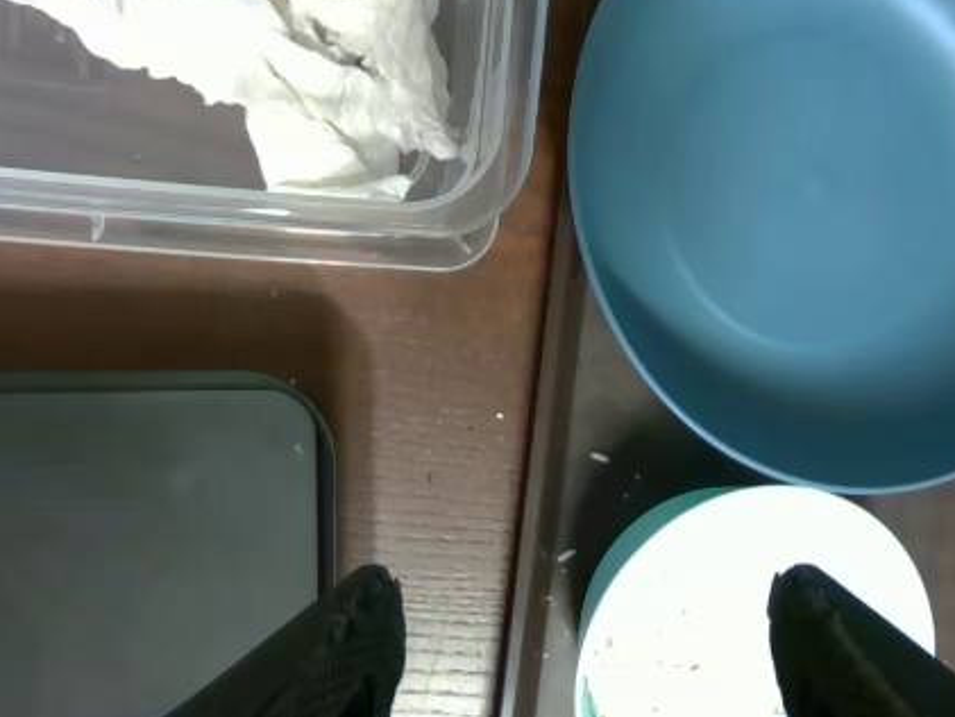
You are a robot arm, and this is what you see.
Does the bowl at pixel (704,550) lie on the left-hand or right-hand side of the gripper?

Right.

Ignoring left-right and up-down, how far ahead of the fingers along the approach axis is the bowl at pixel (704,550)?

12 cm.

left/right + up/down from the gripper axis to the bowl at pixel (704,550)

Right 4 cm; down 10 cm.

